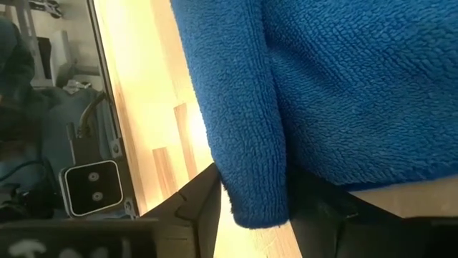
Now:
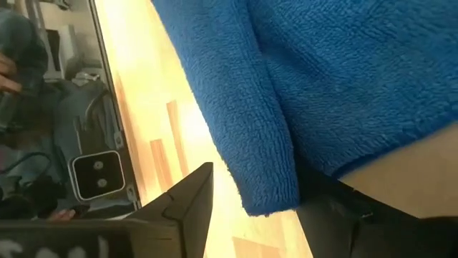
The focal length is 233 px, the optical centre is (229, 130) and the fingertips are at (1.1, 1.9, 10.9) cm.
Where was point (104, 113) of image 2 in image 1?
[100, 120]
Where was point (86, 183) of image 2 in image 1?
[79, 196]
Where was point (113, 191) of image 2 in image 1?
[109, 206]
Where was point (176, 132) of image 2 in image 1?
[184, 140]
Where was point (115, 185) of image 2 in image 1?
[112, 199]
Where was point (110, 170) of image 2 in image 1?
[106, 182]
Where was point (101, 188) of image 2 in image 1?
[97, 203]
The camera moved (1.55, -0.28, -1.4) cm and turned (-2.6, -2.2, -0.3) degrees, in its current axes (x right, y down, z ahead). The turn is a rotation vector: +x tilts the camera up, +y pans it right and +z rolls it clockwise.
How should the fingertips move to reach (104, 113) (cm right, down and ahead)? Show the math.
Same point in image 1: (100, 120)
Lens distortion: small
With the camera's turn undone = (100, 120) rotated by (2.6, 2.2, 0.3) degrees = (111, 109)
Parallax in x = 111 − 104 = 7 px, too small to triangulate
Depth ≈ 26.0 cm
Right of the camera ≈ -14.2 cm
Down from the camera ≈ -1.8 cm
From the fingertips = (right, down, depth) − fingertips = (-14.2, -1.8, 26.0) − (1.1, 1.9, 10.9) = (-15.3, -3.7, 15.1) cm
Would the fingertips close on that exact spot? no
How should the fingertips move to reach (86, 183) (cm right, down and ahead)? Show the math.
Same point in image 1: (79, 196)
Lens distortion: small
With the camera's turn undone = (79, 196) rotated by (2.6, 2.2, 0.3) degrees = (93, 183)
Parallax in x = 93 − 86 = 7 px, too small to triangulate
Depth ≈ 22.5 cm
Right of the camera ≈ -14.1 cm
Down from the camera ≈ 5.2 cm
From the fingertips = (right, down, depth) − fingertips = (-14.1, 5.2, 22.5) − (1.1, 1.9, 10.9) = (-15.2, 3.3, 11.6) cm
Would the fingertips close on that exact spot? no
